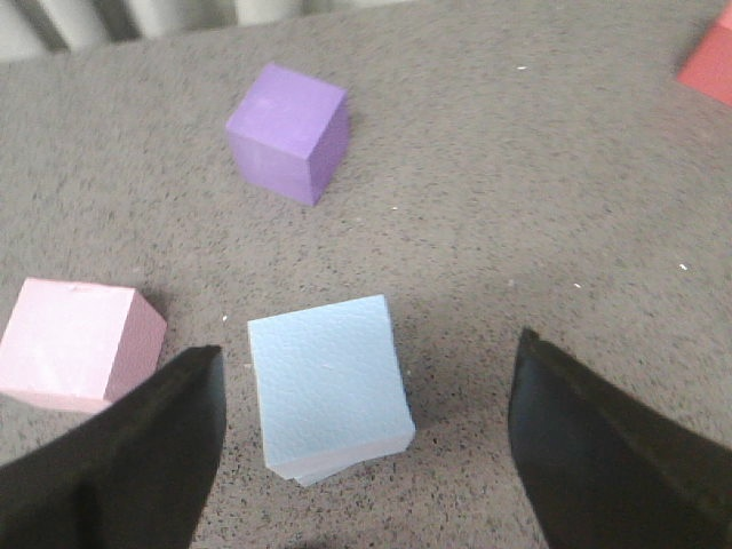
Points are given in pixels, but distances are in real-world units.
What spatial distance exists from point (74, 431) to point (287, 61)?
1.390 feet

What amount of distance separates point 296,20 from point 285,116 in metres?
0.164

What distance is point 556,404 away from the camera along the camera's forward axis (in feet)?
0.307

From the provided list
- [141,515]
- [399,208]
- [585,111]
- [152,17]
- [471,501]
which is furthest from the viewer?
[152,17]

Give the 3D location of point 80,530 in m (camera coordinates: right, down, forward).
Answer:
(-0.033, 0.032, 0.065)

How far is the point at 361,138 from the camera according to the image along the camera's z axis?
1.400 ft

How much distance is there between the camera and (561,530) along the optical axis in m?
0.091

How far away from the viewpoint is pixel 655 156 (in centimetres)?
42.1

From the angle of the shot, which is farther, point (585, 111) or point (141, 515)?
point (585, 111)

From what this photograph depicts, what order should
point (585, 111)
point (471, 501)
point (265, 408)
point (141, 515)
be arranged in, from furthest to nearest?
point (585, 111), point (471, 501), point (265, 408), point (141, 515)

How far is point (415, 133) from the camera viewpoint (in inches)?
16.92

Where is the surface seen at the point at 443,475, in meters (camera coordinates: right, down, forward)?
(0.044, 0.129, 0.323)

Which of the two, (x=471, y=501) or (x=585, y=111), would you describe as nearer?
(x=471, y=501)

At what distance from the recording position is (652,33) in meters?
0.474

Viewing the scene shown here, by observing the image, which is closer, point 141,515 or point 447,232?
point 141,515

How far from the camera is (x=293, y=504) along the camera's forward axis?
1.036ft

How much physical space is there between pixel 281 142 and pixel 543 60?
0.799 ft

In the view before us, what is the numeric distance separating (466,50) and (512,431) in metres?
0.412

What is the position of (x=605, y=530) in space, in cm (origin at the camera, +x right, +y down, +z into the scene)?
(3.3, 3.9, 7.9)

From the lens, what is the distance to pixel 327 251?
385mm

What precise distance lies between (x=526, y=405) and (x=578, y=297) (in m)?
0.288

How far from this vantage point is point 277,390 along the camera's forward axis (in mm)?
224
